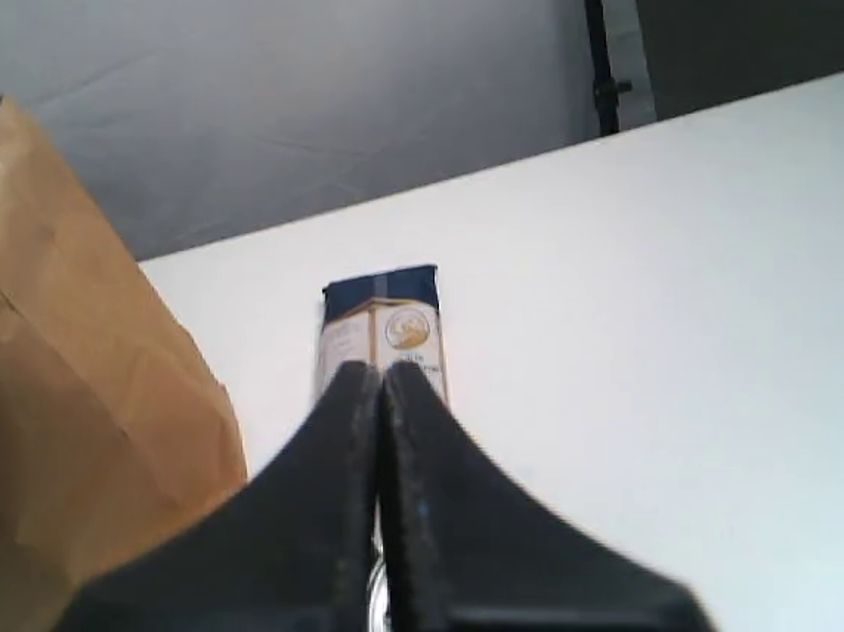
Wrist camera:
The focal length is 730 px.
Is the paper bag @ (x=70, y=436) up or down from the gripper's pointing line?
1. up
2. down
2
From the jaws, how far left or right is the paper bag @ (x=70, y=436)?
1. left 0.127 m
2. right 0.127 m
1
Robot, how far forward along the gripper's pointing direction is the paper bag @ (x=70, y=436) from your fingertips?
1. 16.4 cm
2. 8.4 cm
1
